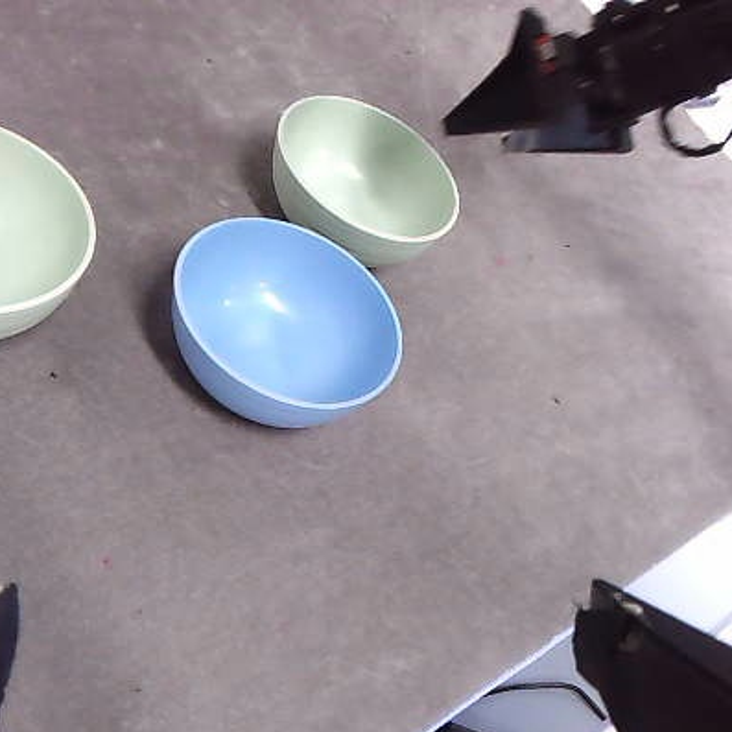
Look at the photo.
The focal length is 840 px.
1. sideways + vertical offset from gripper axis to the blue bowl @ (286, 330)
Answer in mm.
The alignment correction needed for the blue bowl @ (286, 330) in the gripper frame is 10 millimetres left and 47 millimetres down.
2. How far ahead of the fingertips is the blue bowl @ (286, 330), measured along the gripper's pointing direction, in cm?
The approach-axis offset between the TCP and the blue bowl @ (286, 330) is 41 centimetres.
